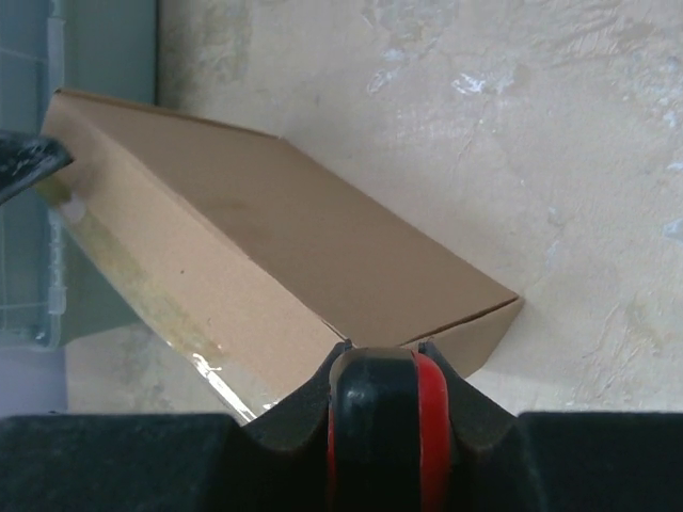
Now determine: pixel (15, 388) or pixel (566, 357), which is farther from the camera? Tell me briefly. Pixel (15, 388) is further.
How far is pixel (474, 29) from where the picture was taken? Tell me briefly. Somewhere near 12.5 inches.
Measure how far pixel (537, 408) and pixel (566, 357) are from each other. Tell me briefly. About 1.6 inches.
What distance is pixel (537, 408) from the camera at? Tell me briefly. Close to 11.7 inches.
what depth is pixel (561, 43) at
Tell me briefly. Roughly 11.1 inches.
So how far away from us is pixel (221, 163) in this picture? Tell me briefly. Depth: 11.6 inches.
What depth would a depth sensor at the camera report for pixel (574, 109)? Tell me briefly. 11.0 inches, roughly.
